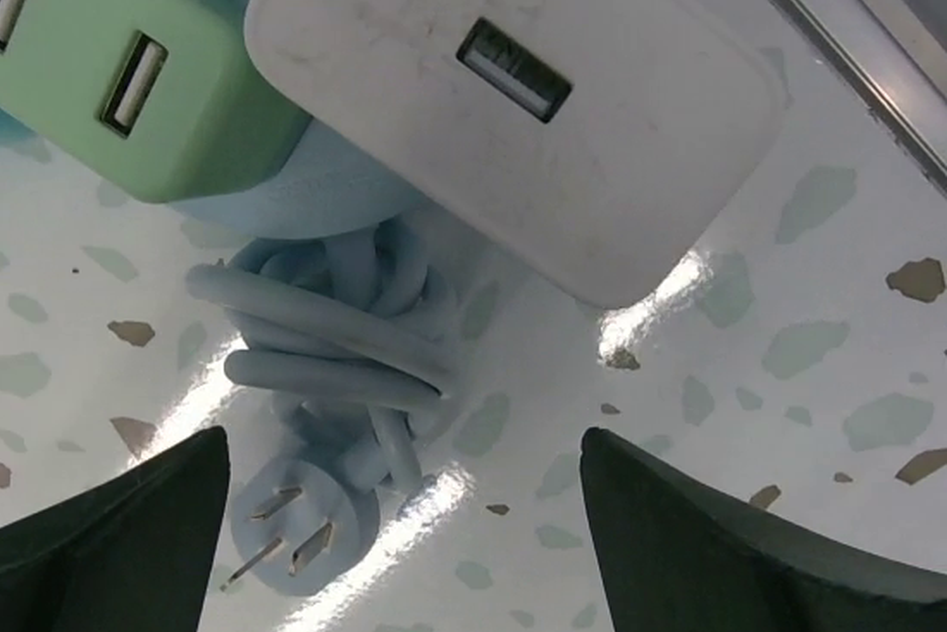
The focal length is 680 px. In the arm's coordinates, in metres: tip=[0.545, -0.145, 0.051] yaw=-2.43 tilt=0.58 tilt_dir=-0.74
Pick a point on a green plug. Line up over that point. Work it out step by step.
Green plug: pixel (95, 40)
Where the gripper would land: (406, 434)
Offset right in the image ≈ -0.034 m
Offset up in the image ≈ 0.075 m
Image right, in the arm's axes = (cos(yaw), sin(yaw)) = (cos(-2.43), sin(-2.43)) = (-0.757, -0.653)
Image up, in the arm's axes = (-sin(yaw), cos(yaw)) = (0.653, -0.757)
Move = offset right * image right + offset up * image up = -0.034 * (-0.757, -0.653) + 0.075 * (0.653, -0.757) = (0.075, -0.035) m
New position = tip + move = (0.545, -0.145) + (0.075, -0.035) = (0.620, -0.180) m
Distance to move = sqrt(0.075^2 + (-0.035)^2) = 0.083 m
Lined up before moving (within 0.02 m)? 0.083 >= 0.02, so no
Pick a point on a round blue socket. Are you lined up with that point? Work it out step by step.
Round blue socket: pixel (314, 500)
Where the gripper would land: (406, 434)
Offset right in the image ≈ -0.023 m
Offset up in the image ≈ -0.019 m
Image right, in the arm's axes = (cos(yaw), sin(yaw)) = (cos(-2.43), sin(-2.43)) = (-0.757, -0.653)
Image up, in the arm's axes = (-sin(yaw), cos(yaw)) = (0.653, -0.757)
Move = offset right * image right + offset up * image up = -0.023 * (-0.757, -0.653) + (-0.019) * (0.653, -0.757) = (0.005, 0.029) m
New position = tip + move = (0.545, -0.145) + (0.005, 0.029) = (0.550, -0.116) m
Distance to move = sqrt(0.005^2 + 0.029^2) = 0.029 m
Lined up (within 0.02 m)? 0.029 >= 0.02, so no
